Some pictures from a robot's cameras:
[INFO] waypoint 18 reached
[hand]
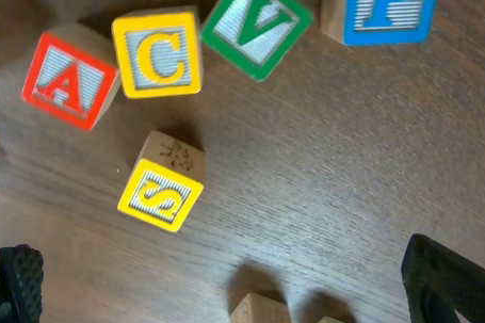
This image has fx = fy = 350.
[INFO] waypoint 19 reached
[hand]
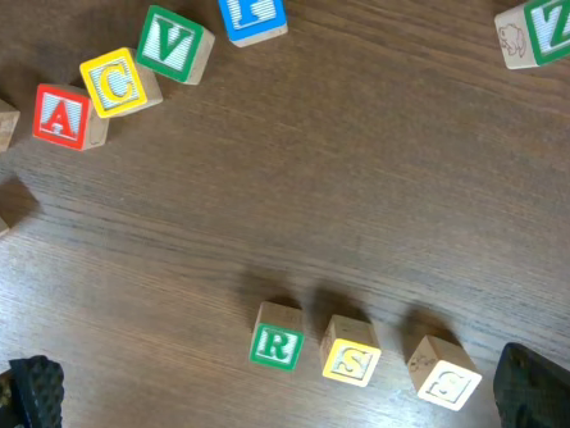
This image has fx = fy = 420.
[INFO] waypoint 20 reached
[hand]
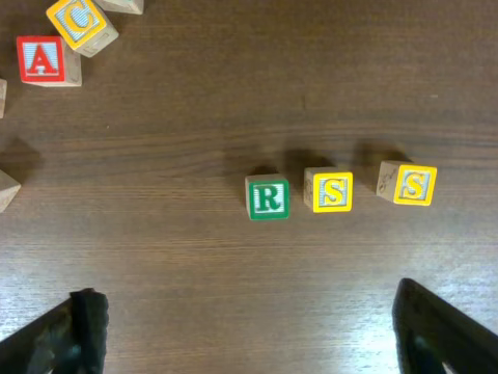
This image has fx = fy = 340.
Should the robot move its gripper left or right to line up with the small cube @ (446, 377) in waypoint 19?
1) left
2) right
2)

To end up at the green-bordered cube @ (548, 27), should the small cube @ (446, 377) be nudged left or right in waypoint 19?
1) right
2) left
1)

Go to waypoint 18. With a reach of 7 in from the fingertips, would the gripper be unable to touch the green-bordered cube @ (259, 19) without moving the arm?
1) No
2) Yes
1)

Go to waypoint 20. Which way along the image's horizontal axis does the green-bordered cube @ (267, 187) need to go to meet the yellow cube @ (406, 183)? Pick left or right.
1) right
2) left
1)

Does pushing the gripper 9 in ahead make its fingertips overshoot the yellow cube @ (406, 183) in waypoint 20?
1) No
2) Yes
2)

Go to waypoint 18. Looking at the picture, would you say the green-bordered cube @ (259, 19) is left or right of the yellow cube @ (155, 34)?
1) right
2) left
1)

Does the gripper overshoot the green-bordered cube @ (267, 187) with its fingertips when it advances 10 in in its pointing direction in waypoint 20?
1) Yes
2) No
1)

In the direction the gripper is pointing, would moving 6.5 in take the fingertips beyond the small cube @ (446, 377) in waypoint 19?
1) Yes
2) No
1)

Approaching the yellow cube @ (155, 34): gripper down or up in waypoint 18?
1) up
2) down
1)

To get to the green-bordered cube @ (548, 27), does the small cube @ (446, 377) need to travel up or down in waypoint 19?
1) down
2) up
2)

